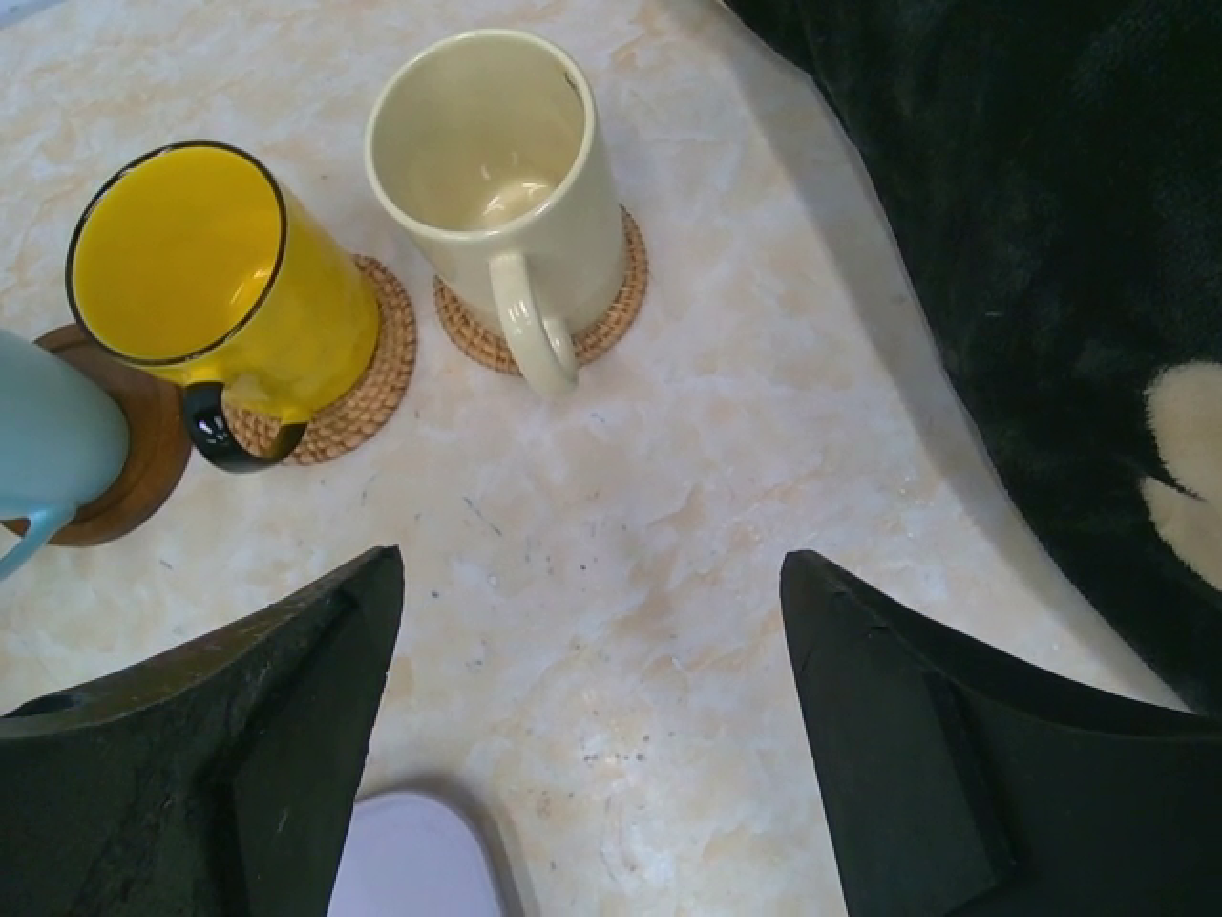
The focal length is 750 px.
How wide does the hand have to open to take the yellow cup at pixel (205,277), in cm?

7.9 cm

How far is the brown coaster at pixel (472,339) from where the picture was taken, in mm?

337 mm

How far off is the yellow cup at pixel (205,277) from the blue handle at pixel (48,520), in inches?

4.8 in

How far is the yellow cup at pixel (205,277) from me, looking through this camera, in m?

0.324 m

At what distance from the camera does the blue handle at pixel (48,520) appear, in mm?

312 mm

